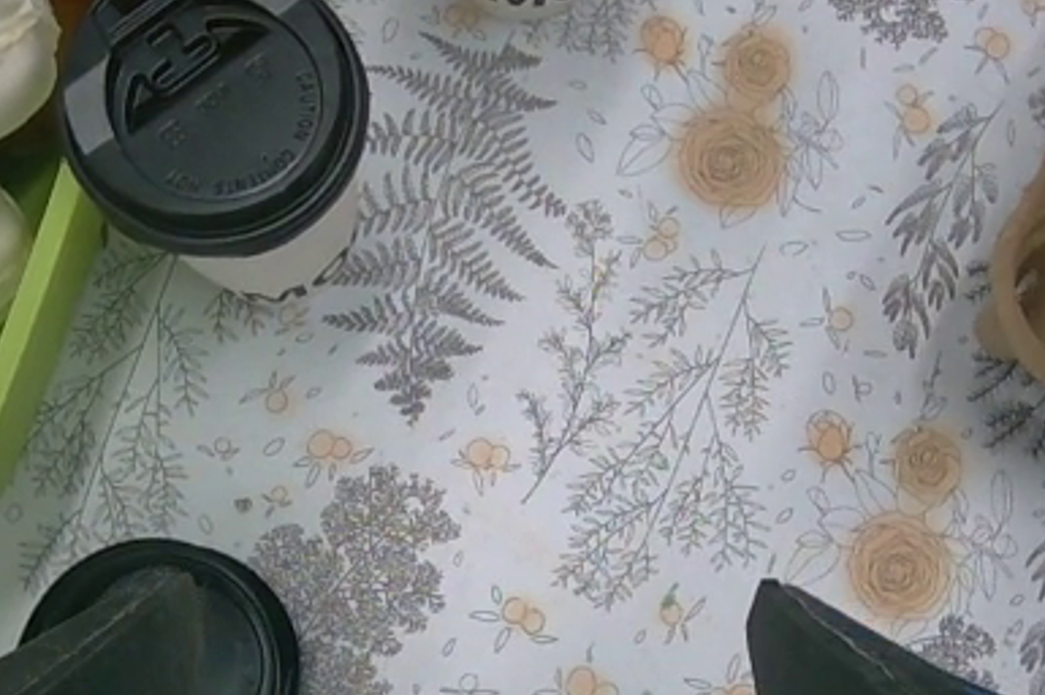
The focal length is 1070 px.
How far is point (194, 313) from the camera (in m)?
0.412
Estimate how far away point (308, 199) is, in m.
0.302
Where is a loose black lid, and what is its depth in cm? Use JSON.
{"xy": [237, 669], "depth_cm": 36.4}
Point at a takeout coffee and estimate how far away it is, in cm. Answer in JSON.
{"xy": [213, 101], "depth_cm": 30.0}
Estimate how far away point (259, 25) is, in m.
0.302
